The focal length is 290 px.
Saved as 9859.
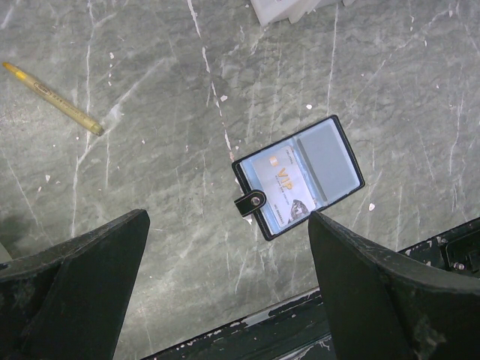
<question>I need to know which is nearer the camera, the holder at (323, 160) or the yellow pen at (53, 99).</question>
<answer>yellow pen</answer>
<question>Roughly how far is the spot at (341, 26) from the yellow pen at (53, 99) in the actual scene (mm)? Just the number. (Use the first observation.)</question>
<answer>365</answer>
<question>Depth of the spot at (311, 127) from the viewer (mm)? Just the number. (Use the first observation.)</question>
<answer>371</answer>
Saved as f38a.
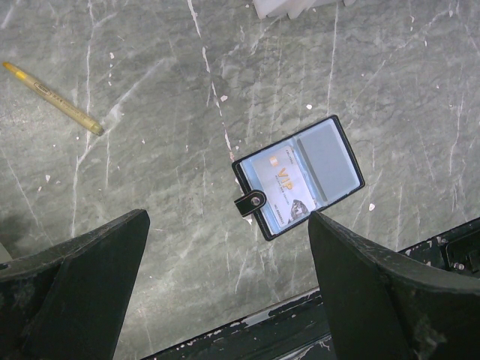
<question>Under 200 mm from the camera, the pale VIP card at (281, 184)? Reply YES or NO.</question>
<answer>NO</answer>
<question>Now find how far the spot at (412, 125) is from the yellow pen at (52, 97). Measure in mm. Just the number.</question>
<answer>456</answer>
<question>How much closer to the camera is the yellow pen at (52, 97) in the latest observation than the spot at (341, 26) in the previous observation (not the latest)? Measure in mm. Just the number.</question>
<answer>105</answer>
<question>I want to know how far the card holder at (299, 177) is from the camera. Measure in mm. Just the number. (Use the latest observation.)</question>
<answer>360</answer>
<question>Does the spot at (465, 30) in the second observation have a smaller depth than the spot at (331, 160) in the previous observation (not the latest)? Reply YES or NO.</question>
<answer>NO</answer>
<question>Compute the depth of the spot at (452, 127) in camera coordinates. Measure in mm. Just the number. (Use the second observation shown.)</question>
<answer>444</answer>
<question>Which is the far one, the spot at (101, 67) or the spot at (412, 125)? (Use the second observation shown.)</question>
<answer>spot at (412, 125)</answer>
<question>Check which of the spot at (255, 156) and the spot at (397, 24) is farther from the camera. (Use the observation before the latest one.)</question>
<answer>spot at (397, 24)</answer>
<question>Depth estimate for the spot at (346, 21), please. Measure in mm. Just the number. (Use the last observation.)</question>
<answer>398</answer>
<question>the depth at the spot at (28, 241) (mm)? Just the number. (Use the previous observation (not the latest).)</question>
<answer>287</answer>
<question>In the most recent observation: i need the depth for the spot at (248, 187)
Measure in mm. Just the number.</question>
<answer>345</answer>
